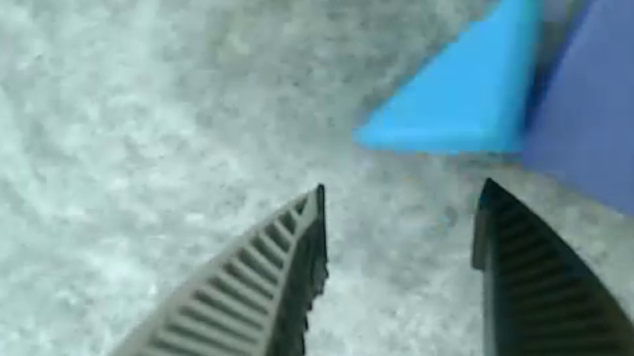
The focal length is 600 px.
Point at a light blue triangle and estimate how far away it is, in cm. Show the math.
Pixel: (464, 105)
Edges: (440, 54), (520, 143)
Span in the image = sqrt((520 - 440)**2 + (143 - 54)**2) = 120 px
Real span ~ 2.4 cm
Distance = focal length * real span / span in the image = 600 * 2.4 / 120 = 12.0 cm
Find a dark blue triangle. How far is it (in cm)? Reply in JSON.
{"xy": [606, 131], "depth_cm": 12.1}
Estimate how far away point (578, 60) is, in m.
0.117
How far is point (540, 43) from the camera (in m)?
0.122
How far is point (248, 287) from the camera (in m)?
0.095
